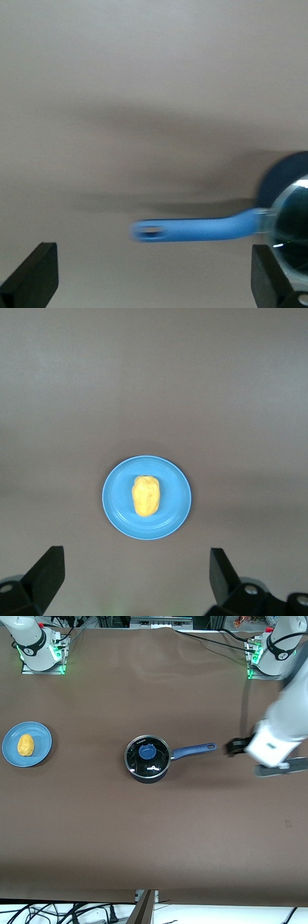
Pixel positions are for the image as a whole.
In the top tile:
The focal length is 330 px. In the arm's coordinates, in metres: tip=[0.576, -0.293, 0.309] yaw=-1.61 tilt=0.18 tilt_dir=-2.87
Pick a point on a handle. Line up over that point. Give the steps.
Handle: pixel (195, 230)
Going straight down, the gripper lands at: (156, 113)
Gap right in the picture ≈ 0.043 m
Gap up in the picture ≈ -0.123 m
Picture right, in the arm's axes = (cos(yaw), sin(yaw)) = (cos(-1.61), sin(-1.61)) = (-0.039, -0.999)
Picture up, in the arm's axes = (-sin(yaw), cos(yaw)) = (0.999, -0.039)
Move = gap right × picture right + gap up × picture up = 0.043 × (-0.039, -0.999) + (-0.123) × (0.999, -0.039) = (-0.125, -0.038) m
Goal = tip + move = (0.576, -0.293) + (-0.125, -0.038) = (0.451, -0.331) m
Distance to move = √((-0.125)² + (-0.038)²) = 0.131 m
Already lined up (within 0.02 m)? 0.131 ≥ 0.02, so no
